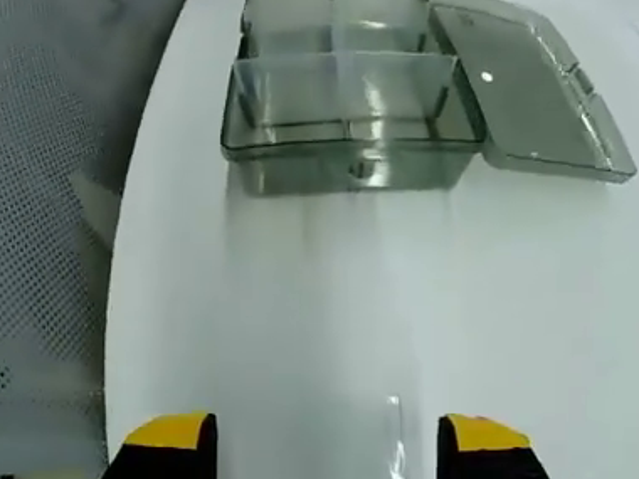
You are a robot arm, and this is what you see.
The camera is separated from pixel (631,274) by 15.9 cm.
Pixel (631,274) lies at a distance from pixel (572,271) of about 5.4 cm.
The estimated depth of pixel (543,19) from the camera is 20.9 cm.
